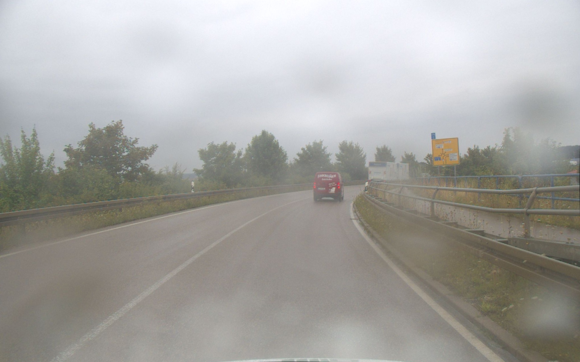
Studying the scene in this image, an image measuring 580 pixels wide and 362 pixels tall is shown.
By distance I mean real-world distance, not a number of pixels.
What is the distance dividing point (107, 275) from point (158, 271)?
2.66ft

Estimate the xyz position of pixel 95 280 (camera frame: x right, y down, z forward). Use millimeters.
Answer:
(-2918, 1436, 7158)

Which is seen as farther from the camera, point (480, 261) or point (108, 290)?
point (480, 261)

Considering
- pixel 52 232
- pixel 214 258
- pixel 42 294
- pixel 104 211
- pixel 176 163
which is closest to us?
pixel 42 294

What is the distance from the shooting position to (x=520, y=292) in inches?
216

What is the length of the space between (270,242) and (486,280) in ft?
20.5

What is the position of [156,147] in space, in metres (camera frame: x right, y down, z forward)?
(-7.77, -1.67, 27.46)

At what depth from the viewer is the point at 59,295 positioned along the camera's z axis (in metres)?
6.27

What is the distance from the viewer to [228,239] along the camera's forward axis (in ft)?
39.7

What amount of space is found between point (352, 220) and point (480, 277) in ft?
37.8

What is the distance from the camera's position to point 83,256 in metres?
9.51

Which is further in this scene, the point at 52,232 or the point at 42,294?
the point at 52,232

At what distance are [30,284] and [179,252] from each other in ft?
11.1

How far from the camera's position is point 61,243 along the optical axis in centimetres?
1136

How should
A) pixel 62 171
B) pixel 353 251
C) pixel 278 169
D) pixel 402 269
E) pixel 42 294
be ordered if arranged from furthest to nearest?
pixel 278 169 > pixel 62 171 > pixel 353 251 > pixel 402 269 > pixel 42 294

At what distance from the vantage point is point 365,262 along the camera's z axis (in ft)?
29.8

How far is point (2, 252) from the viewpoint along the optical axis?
10.1m

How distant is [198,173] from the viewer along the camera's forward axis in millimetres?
43773

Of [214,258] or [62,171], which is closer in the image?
[214,258]

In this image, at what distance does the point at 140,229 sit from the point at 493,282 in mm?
10758

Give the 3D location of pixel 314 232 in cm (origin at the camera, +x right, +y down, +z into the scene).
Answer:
(57, 149, 1409)

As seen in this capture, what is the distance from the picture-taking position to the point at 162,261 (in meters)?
8.80

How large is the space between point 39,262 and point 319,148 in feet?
224
